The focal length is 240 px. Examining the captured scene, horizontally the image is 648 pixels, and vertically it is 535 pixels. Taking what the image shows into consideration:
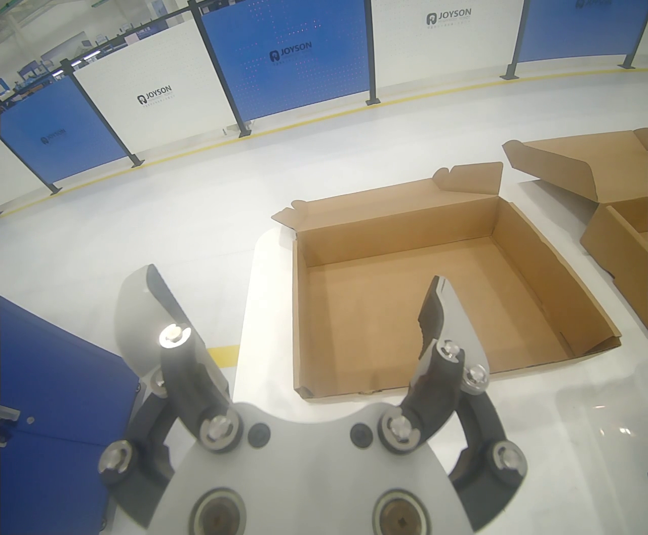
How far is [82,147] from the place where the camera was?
2831 mm

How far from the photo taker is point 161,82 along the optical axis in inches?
95.07

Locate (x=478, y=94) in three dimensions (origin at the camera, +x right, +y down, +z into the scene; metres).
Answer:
(1.667, -1.746, 2.327)

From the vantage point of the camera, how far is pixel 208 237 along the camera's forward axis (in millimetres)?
1788

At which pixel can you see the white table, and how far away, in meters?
(263, 324), 0.359 meters

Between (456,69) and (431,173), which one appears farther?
(456,69)

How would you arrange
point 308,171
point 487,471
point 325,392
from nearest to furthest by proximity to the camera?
1. point 487,471
2. point 325,392
3. point 308,171

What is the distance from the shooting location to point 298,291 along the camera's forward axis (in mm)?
315

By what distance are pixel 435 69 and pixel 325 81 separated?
1.171m

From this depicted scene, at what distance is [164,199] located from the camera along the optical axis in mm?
2301

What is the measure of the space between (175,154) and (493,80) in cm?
382.7

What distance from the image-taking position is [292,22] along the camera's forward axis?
2085 millimetres

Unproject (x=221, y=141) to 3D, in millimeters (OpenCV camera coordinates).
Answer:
(-1139, -1549, 2934)

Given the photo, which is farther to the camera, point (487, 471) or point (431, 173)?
point (431, 173)

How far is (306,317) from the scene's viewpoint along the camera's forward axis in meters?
0.329

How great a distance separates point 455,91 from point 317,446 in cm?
343.7

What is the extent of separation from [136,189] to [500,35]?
4.096 metres

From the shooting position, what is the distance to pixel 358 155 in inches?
80.89
